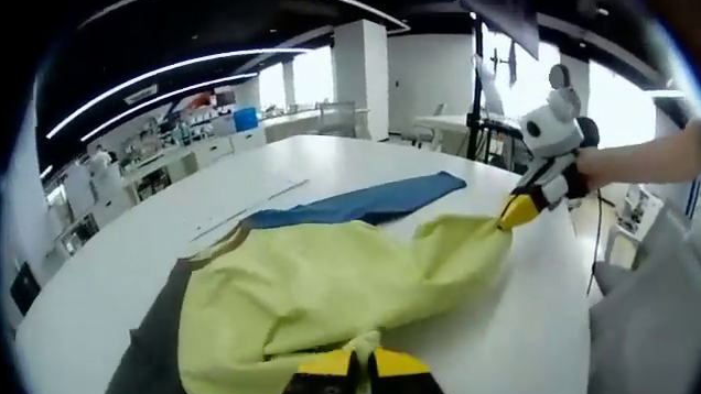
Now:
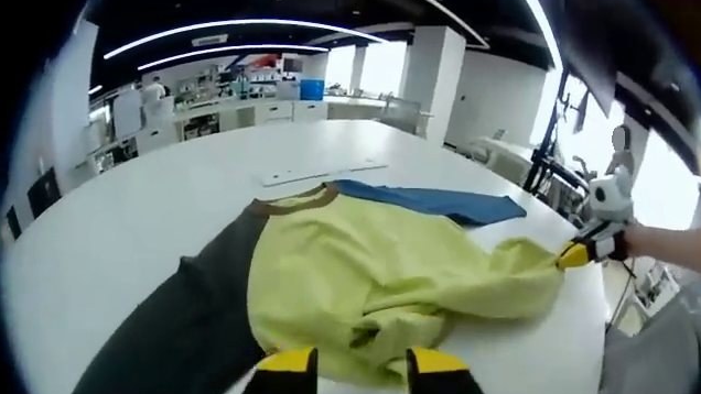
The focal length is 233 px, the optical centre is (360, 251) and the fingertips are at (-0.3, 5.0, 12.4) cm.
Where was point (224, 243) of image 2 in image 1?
[157, 309]
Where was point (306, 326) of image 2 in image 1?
[218, 376]
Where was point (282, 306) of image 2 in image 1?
[199, 360]
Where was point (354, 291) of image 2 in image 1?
[259, 329]
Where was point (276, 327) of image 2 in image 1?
[197, 380]
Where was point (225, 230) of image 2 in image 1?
[159, 296]
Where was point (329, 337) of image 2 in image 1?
[236, 382]
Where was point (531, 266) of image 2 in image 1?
[464, 241]
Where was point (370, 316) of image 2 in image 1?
[273, 352]
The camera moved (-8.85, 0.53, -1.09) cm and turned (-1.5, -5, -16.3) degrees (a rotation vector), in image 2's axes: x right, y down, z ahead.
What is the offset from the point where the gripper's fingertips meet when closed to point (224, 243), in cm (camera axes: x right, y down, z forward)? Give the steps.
Same point in image 1: (157, 309)
Lens distortion: too large to triangulate
Depth ≈ 23.6 cm
Right of the camera ≈ -15.7 cm
Down from the camera ≈ -0.9 cm
Offset = (right, down, depth) - fingertips = (-15.7, -0.9, 23.6) - (-0.3, 5.0, 12.4) = (-15.4, -5.9, 11.2) cm
Is that point where the fingertips would close? no
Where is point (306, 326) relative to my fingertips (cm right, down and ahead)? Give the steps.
Same point in image 1: (218, 376)
Lens distortion: too large to triangulate
Depth ≈ 16.9 cm
Right of the camera ≈ -4.1 cm
Down from the camera ≈ 5.8 cm
Offset = (right, down, depth) - fingertips = (-4.1, 5.8, 16.9) - (-0.3, 5.0, 12.4) = (-3.8, 0.8, 4.5) cm
Is that point where the fingertips would close? no
